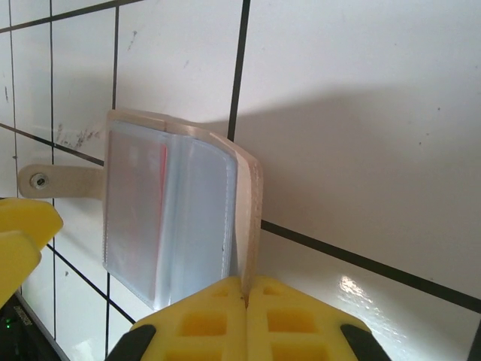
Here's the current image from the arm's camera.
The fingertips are 3.0cm off the floor.
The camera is 10.1cm above the floor.
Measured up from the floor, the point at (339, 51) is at 0.0cm.
